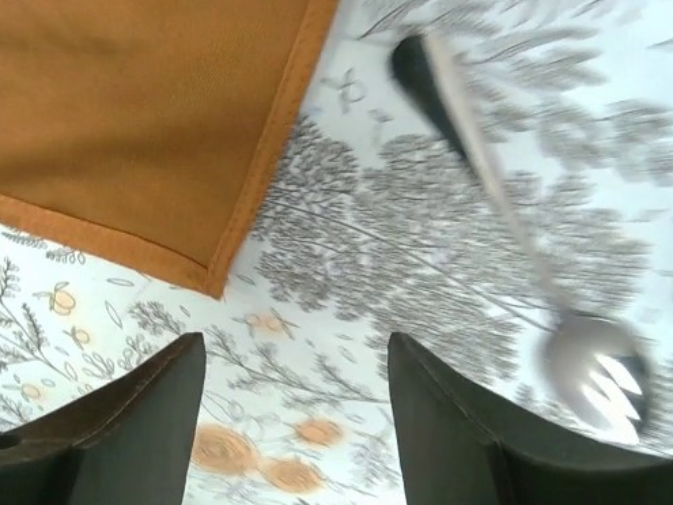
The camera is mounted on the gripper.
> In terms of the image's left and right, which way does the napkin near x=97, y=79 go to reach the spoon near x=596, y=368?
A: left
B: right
B
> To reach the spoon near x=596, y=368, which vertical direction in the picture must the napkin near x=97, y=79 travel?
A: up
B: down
B
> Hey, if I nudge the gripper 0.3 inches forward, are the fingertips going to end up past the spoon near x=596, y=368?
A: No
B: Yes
A
